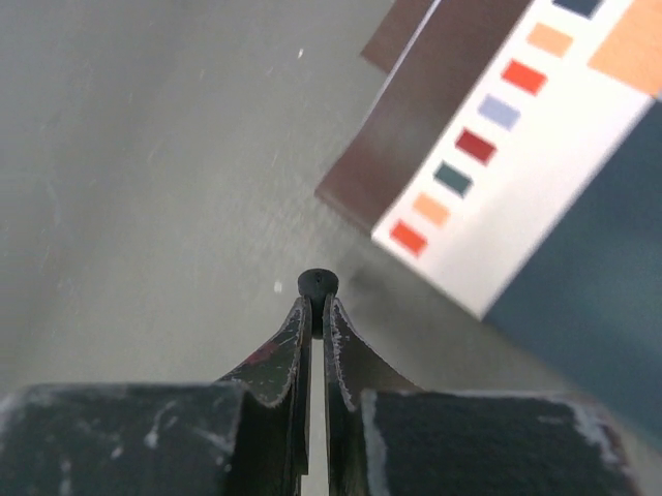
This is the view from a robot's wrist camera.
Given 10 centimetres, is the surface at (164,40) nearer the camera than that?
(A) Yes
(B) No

(B)

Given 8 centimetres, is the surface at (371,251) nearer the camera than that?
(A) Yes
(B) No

(B)

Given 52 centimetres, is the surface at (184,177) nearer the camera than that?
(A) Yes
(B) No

(A)

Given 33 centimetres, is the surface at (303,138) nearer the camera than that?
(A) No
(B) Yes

(B)

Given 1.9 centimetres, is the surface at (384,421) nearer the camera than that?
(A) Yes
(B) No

(B)

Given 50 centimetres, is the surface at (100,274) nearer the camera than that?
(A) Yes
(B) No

(A)

